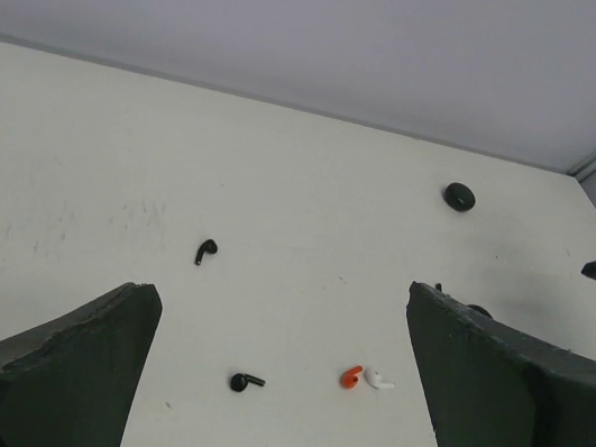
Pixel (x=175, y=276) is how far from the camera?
42.3cm from the camera.
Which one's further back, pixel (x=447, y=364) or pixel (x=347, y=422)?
Pixel (x=347, y=422) is the more distant one.
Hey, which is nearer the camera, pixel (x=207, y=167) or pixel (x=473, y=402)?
I'd say pixel (x=473, y=402).
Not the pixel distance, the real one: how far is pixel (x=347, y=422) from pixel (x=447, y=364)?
Best guess: 32.9cm.
